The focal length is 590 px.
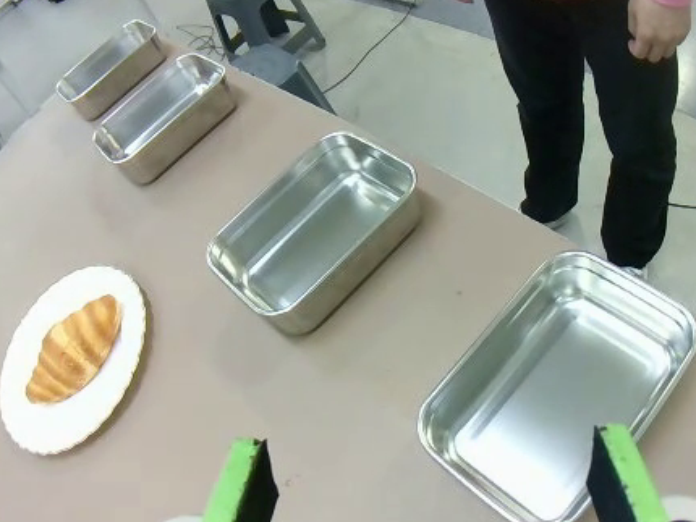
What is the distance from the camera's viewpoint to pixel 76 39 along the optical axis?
11.628 feet

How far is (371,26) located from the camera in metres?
2.356

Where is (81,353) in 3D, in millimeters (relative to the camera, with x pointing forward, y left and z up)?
(552, 274, -91)

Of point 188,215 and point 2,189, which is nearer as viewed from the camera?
point 188,215

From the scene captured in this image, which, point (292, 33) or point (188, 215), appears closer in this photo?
point (188, 215)

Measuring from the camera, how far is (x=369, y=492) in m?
0.411

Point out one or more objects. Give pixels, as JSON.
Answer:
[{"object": "grey stool", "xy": [266, 8]}]

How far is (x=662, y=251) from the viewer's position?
1347mm

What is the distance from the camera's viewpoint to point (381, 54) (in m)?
2.233

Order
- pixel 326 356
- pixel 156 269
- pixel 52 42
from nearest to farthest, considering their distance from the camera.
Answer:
pixel 326 356 → pixel 156 269 → pixel 52 42

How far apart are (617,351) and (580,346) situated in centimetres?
2.9

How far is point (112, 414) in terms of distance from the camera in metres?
0.533

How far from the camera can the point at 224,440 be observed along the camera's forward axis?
0.477m

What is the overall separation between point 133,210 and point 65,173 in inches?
8.38

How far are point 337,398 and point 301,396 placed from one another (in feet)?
0.105

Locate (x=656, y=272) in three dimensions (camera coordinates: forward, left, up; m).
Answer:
(1.324, -0.771, -0.023)

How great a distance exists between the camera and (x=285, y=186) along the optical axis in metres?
0.555

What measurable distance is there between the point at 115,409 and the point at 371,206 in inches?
12.70
